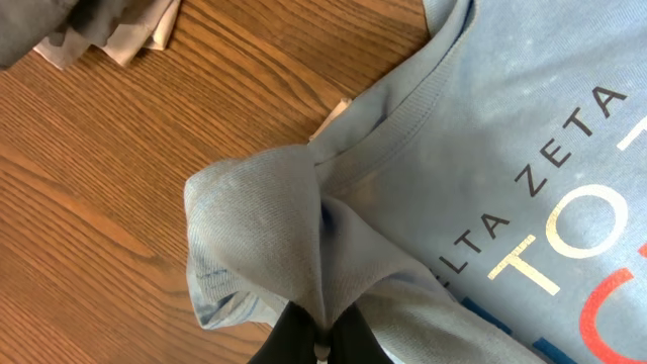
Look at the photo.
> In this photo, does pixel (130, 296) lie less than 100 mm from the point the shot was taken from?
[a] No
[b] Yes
a
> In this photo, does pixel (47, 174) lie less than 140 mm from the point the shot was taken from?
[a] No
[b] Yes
a
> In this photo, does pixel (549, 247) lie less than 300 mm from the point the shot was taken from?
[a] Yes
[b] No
a
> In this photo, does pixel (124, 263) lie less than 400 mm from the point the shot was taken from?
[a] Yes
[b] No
a
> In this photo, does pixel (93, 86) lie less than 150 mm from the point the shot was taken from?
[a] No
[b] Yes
a
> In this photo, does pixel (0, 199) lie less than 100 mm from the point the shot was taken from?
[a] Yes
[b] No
b
